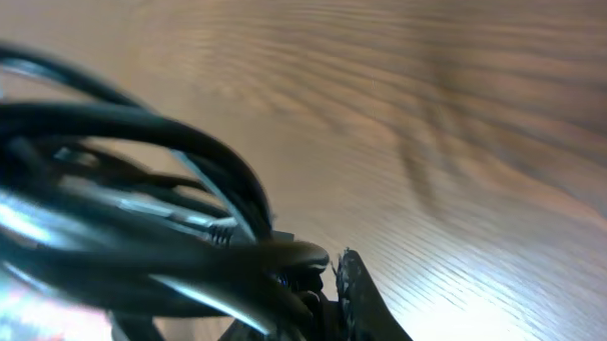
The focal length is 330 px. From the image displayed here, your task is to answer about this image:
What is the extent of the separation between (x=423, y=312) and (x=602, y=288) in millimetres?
86

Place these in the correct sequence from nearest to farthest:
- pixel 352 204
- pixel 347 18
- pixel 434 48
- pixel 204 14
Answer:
pixel 434 48 < pixel 352 204 < pixel 347 18 < pixel 204 14

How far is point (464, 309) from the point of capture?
0.176 m

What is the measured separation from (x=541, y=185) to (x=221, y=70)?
371 millimetres

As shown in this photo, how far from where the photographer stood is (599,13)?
15.1cm

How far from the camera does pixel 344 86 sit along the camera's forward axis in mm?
262

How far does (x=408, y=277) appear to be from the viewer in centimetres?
20.2

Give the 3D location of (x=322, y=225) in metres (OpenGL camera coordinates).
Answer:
(0.015, -0.044, -0.260)

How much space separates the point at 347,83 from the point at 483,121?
0.111 meters

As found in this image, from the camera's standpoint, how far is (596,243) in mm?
141

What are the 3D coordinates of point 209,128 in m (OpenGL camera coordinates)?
(-0.122, 0.055, -0.424)

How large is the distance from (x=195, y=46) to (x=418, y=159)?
1.352 feet

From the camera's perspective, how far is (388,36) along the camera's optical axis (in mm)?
237

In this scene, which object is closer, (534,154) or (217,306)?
(217,306)

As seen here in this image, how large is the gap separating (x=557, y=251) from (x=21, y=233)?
20.3cm

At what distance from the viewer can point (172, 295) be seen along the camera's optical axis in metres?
0.081

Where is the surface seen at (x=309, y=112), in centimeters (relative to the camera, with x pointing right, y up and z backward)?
(0.5, 5.1, -28.9)

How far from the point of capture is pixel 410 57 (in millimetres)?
221

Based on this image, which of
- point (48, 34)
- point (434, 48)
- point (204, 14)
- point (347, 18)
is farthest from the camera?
point (48, 34)

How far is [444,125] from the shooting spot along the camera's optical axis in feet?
0.650

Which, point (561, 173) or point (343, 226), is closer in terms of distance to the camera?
point (561, 173)

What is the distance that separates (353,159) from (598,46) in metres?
0.147
